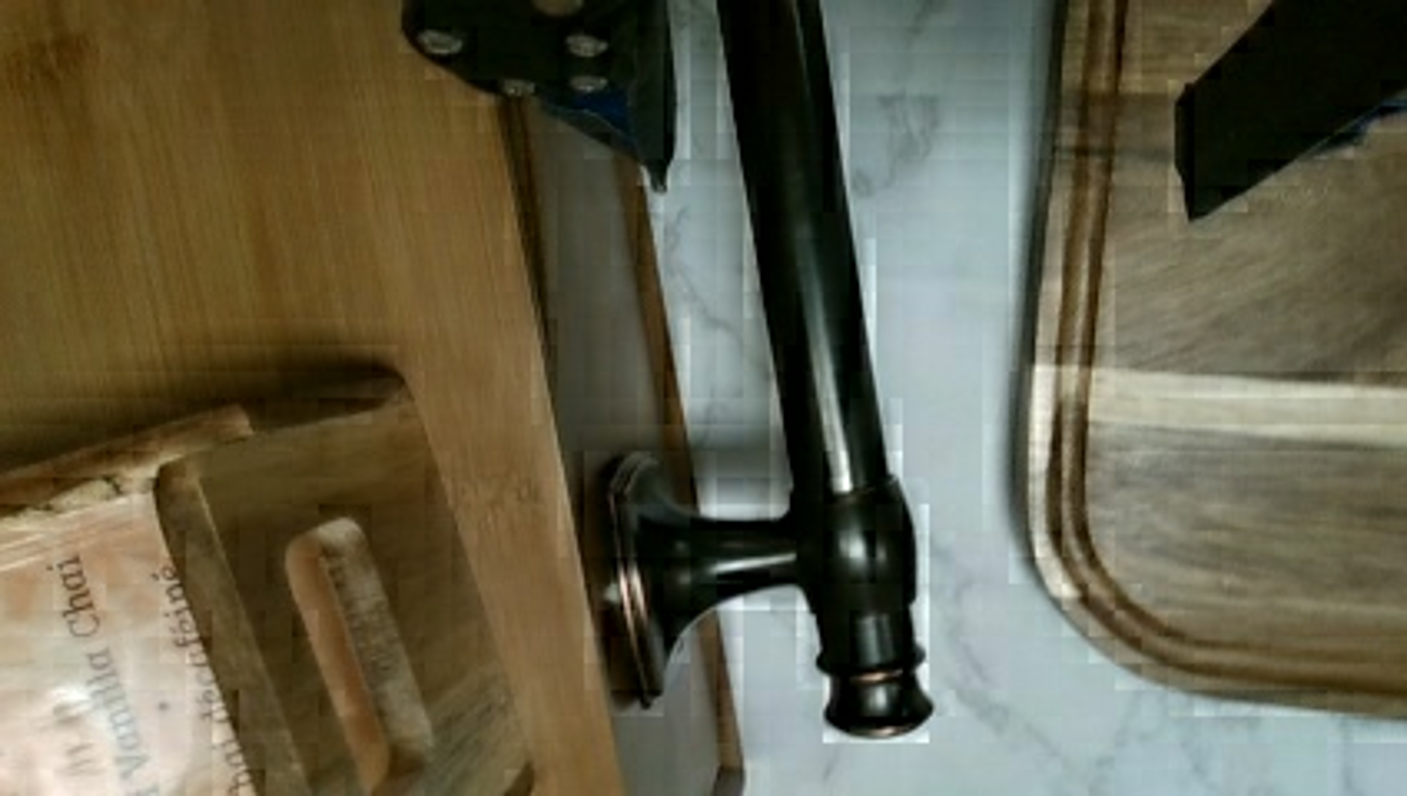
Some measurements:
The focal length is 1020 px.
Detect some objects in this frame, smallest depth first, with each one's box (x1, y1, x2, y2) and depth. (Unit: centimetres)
1. wooden block with slot: [156, 391, 531, 796], 14.6 cm
2. wooden cutting board: [0, 0, 624, 796], 18.6 cm
3. wooden cutting board: [1025, 0, 1407, 716], 27.5 cm

